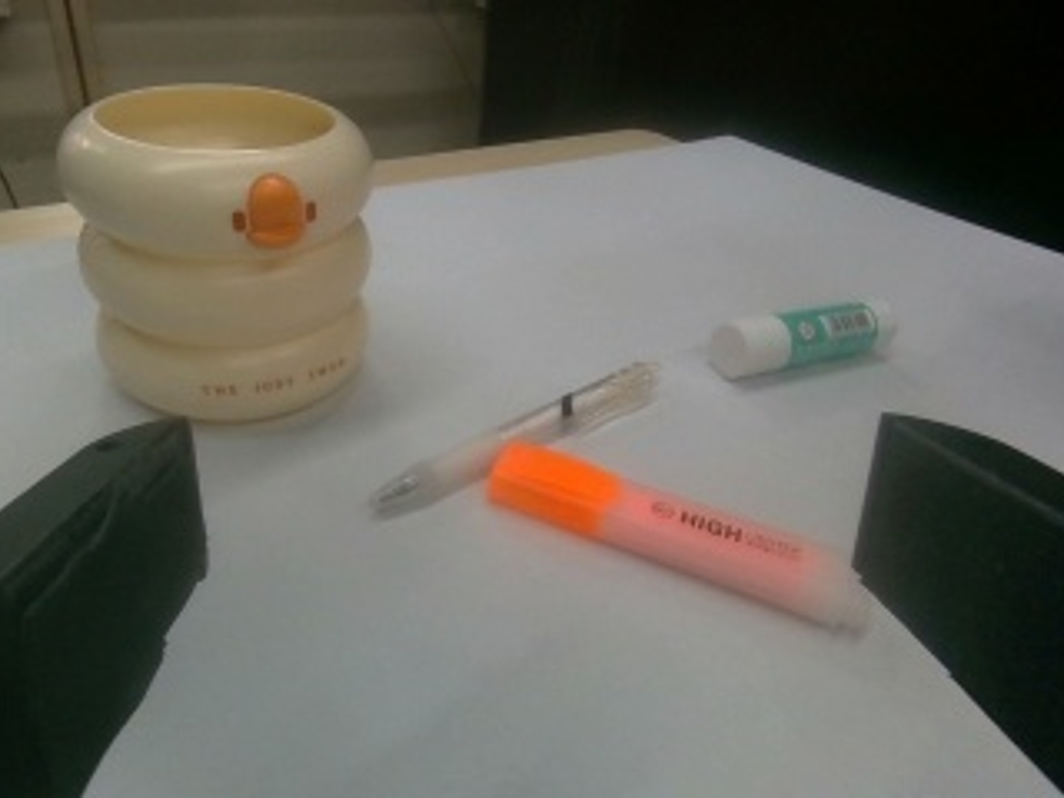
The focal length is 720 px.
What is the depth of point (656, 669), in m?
0.202
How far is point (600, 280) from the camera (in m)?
0.393
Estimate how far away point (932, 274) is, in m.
0.449
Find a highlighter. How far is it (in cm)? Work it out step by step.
Pixel: (673, 530)
Edge pixels: (497, 464), (868, 602)
Size in pixels = √((868 - 497)² + (602 - 464)²) = 396 px
True size ≈ 12.0 cm
Distance = focal length × true size / size in pixels = 720 × 12.0 / 396 = 21.8 cm
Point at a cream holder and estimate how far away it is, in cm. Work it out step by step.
Pixel: (211, 171)
Edge pixels: (58, 171), (370, 171)
Size in pixels = 370 - 58 = 312 px
True size ≈ 9.7 cm
Distance = focal length × true size / size in pixels = 720 × 9.7 / 312 = 22.4 cm
